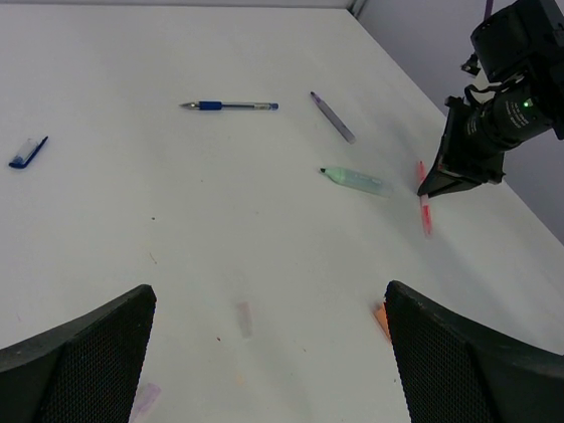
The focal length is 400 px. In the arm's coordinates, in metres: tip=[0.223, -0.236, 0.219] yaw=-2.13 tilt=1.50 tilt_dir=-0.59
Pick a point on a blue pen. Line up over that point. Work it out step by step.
Blue pen: at (203, 104)
Where the gripper would land: (182, 411)
Error right in the picture ≈ -0.020 m (as if seen from straight overhead; perspective puts the point's pixel right of the landing spot)
Error up in the picture ≈ 0.357 m
Picture right, in the arm's axes = (cos(yaw), sin(yaw)) = (cos(-2.13), sin(-2.13)) = (-0.531, -0.848)
Picture up, in the arm's axes = (-sin(yaw), cos(yaw)) = (0.848, -0.531)
Move = error right × picture right + error up × picture up = -0.020 × (-0.531, -0.848) + 0.357 × (0.848, -0.531) = (0.313, -0.173) m
Target = tip + move = (0.223, -0.236) + (0.313, -0.173) = (0.536, -0.409) m
Distance to move = √(0.313² + (-0.173)²) = 0.358 m
Already lined up (within 0.02 m)? 0.358 ≥ 0.02, so no
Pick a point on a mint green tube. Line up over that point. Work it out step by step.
Mint green tube: at (353, 180)
Where the gripper would land: (182, 411)
Error right in the picture ≈ 0.180 m
Error up in the picture ≈ 0.286 m
Picture right, in the arm's axes = (cos(yaw), sin(yaw)) = (cos(-2.13), sin(-2.13)) = (-0.531, -0.848)
Picture up, in the arm's axes = (-sin(yaw), cos(yaw)) = (0.848, -0.531)
Move = error right × picture right + error up × picture up = 0.180 × (-0.531, -0.848) + 0.286 × (0.848, -0.531) = (0.147, -0.305) m
Target = tip + move = (0.223, -0.236) + (0.147, -0.305) = (0.370, -0.541) m
Distance to move = √(0.147² + (-0.305)²) = 0.339 m
Already lined up (within 0.02 m)? 0.339 ≥ 0.02, so no
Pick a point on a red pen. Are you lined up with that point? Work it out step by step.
Red pen: at (424, 208)
Where the gripper would land: (182, 411)
Error right in the picture ≈ 0.294 m
Error up in the picture ≈ 0.277 m
Picture right, in the arm's axes = (cos(yaw), sin(yaw)) = (cos(-2.13), sin(-2.13)) = (-0.531, -0.848)
Picture up, in the arm's axes = (-sin(yaw), cos(yaw)) = (0.848, -0.531)
Move = error right × picture right + error up × picture up = 0.294 × (-0.531, -0.848) + 0.277 × (0.848, -0.531) = (0.079, -0.396) m
Target = tip + move = (0.223, -0.236) + (0.079, -0.396) = (0.302, -0.632) m
Distance to move = √(0.079² + (-0.396)²) = 0.404 m
Lined up (within 0.02 m)? 0.404 ≥ 0.02, so no
